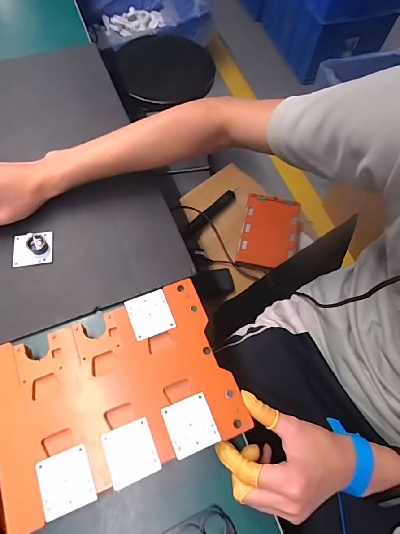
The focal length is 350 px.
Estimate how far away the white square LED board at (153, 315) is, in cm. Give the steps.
Endpoints: (142, 295), (157, 335)
Physical span ~ 4.6 cm
Span in the image = sqrt((157 - 142)**2 + (335 - 295)**2) = 43 px
Depth = focal length * physical span / span in the image = 350 * 4.6 / 43 = 37.4 cm
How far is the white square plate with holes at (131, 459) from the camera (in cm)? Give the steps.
Endpoints: (120, 426), (139, 481)
Physical span ~ 5.3 cm
Span in the image = sqrt((139 - 120)**2 + (481 - 426)**2) = 58 px
Depth = focal length * physical span / span in the image = 350 * 5.3 / 58 = 32.0 cm
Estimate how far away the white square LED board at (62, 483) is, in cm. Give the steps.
Endpoints: (57, 453), (72, 512)
Physical span ~ 5.3 cm
Span in the image = sqrt((72 - 57)**2 + (512 - 453)**2) = 61 px
Depth = focal length * physical span / span in the image = 350 * 5.3 / 61 = 30.4 cm
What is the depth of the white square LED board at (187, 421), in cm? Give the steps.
Endpoints: (180, 400), (200, 451)
Physical span ~ 5.2 cm
Span in the image = sqrt((200 - 180)**2 + (451 - 400)**2) = 55 px
Depth = focal length * physical span / span in the image = 350 * 5.2 / 55 = 33.1 cm
